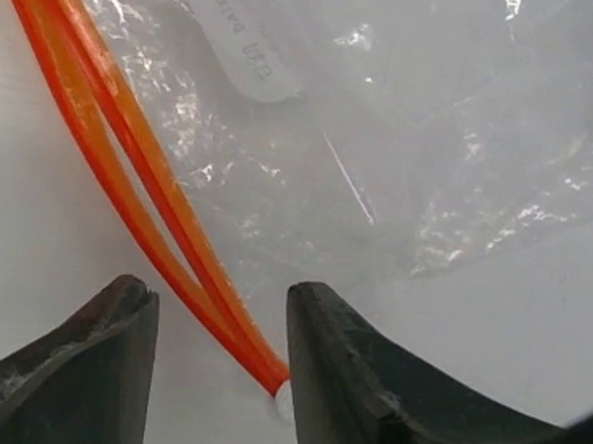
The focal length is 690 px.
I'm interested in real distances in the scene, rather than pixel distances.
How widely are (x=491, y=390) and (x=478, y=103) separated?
0.470 feet

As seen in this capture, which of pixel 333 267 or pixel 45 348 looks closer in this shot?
pixel 45 348

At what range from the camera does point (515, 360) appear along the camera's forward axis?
0.36 metres

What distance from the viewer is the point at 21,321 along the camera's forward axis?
24.8 cm

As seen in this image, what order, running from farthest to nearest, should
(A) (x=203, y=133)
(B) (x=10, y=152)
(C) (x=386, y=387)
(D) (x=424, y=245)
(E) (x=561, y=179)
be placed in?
(E) (x=561, y=179) → (D) (x=424, y=245) → (A) (x=203, y=133) → (B) (x=10, y=152) → (C) (x=386, y=387)

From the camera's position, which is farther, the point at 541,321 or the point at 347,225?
the point at 541,321

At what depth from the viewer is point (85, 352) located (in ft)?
0.33

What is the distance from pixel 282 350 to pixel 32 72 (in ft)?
0.50

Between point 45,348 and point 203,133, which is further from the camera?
point 203,133

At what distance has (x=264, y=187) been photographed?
28.8cm

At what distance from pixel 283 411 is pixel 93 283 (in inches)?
4.04

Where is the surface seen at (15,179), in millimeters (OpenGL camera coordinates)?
(-102, 15, -242)

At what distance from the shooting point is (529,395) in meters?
0.37

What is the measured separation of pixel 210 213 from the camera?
0.912 ft

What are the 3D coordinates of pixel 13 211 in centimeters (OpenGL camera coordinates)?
(-10.3, 0.4, -24.2)

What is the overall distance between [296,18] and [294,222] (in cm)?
8.6

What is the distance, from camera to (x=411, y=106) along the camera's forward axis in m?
0.32

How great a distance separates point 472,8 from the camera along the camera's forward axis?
0.33m

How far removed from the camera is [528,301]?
362 mm

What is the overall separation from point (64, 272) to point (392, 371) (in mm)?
188

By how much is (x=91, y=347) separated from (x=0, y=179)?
160mm

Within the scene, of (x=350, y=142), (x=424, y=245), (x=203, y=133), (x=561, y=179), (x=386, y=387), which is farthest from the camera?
(x=561, y=179)

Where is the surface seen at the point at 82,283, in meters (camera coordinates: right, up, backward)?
(-0.082, -0.023, -0.257)
